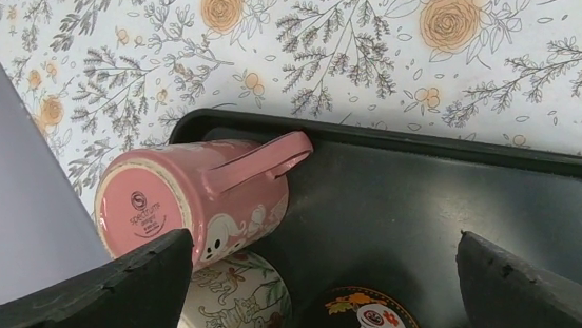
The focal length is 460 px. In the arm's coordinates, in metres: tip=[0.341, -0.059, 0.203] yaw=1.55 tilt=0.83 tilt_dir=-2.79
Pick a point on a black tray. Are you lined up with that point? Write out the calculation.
Black tray: at (389, 189)
Spot straight below the gripper: (423, 178)
Gap right in the picture ≈ -0.025 m
Gap up in the picture ≈ -0.009 m
Picture right, in the arm's axes = (cos(yaw), sin(yaw)) = (cos(1.55), sin(1.55)) = (0.021, 1.000)
Picture up, in the arm's axes = (-sin(yaw), cos(yaw)) = (-1.000, 0.021)
Move = gap right · picture right + gap up · picture up = -0.025 · (0.021, 1.000) + (-0.009) · (-1.000, 0.021) = (0.008, -0.025) m
Target = tip + move = (0.341, -0.059) + (0.008, -0.025) = (0.349, -0.084) m
Distance to move = √(0.008² + (-0.025)²) = 0.026 m
Lined up (within 0.02 m)? 0.026 ≥ 0.02, so no
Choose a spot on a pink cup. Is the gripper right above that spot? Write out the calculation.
Pink cup: at (206, 187)
Spot straight below the gripper: (423, 178)
Gap right in the picture ≈ -0.111 m
Gap up in the picture ≈ 0.001 m
Picture right, in the arm's axes = (cos(yaw), sin(yaw)) = (cos(1.55), sin(1.55)) = (0.021, 1.000)
Picture up, in the arm's axes = (-sin(yaw), cos(yaw)) = (-1.000, 0.021)
Move = gap right · picture right + gap up · picture up = -0.111 · (0.021, 1.000) + 0.001 · (-1.000, 0.021) = (-0.003, -0.111) m
Target = tip + move = (0.341, -0.059) + (-0.003, -0.111) = (0.338, -0.170) m
Distance to move = √((-0.003)² + (-0.111)²) = 0.111 m
Lined up (within 0.02 m)? 0.111 ≥ 0.02, so no
